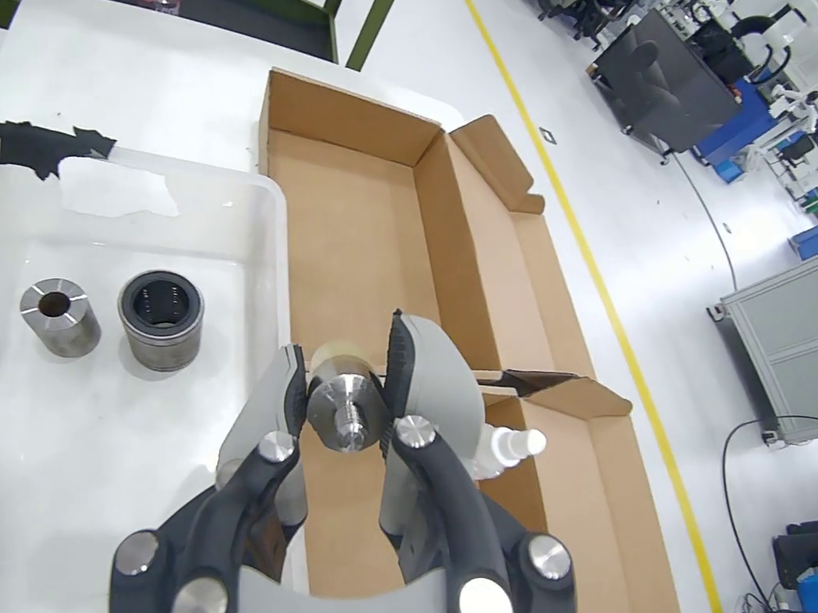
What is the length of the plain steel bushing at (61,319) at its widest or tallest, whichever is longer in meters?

0.058 m.

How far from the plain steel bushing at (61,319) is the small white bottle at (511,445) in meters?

0.300 m.

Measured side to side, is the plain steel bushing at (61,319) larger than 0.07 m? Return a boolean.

False

